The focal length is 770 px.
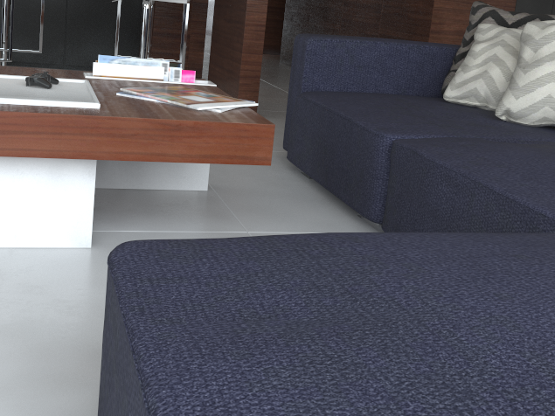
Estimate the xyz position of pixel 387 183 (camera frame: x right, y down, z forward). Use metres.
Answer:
(0.31, -0.07, 2.17)

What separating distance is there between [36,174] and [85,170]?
0.36 feet

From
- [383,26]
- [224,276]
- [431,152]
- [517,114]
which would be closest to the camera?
[224,276]

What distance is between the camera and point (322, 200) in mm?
2521

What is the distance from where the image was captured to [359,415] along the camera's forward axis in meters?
0.66

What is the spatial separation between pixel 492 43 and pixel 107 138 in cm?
158

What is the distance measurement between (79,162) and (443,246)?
38.6 inches

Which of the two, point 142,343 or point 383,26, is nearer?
point 142,343

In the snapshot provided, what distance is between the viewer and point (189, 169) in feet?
8.01

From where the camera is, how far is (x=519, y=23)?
285 centimetres

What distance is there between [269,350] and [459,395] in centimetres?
18

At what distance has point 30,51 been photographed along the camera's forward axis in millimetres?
3929

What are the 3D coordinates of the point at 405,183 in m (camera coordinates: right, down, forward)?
(0.33, -0.06, 2.02)

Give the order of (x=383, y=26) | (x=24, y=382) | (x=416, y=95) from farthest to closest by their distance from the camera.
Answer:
1. (x=383, y=26)
2. (x=416, y=95)
3. (x=24, y=382)

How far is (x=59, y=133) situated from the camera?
1667 mm

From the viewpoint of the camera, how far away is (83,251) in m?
1.84

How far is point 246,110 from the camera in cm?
197

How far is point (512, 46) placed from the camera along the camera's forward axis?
2.66 metres

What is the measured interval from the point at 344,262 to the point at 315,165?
5.27 feet

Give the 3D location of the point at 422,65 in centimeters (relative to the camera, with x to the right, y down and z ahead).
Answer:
(57, -56, 301)

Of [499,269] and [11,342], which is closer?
[499,269]

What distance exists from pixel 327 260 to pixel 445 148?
1.03m

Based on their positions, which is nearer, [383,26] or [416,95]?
[416,95]
